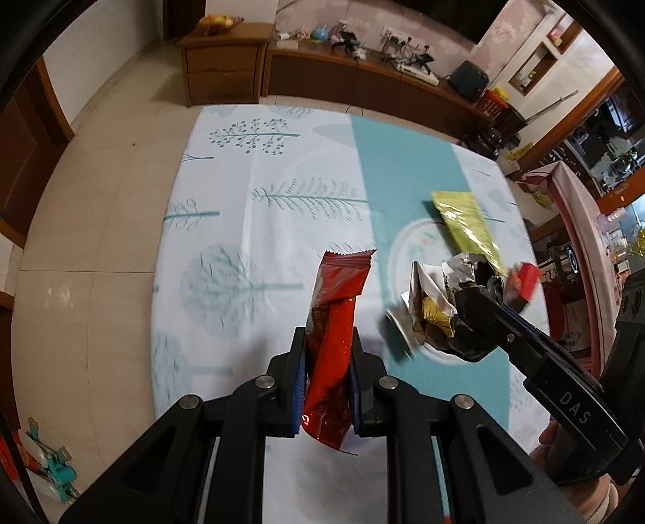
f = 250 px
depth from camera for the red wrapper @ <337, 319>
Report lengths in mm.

89 mm

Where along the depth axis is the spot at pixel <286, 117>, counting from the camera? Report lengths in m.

0.324 m

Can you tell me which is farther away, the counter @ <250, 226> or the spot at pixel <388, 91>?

the spot at pixel <388, 91>

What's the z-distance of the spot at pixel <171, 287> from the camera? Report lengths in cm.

21.6 cm

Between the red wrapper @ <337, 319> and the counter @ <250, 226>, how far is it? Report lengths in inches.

7.8 in

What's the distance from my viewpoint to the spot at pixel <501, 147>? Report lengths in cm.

136.6 cm

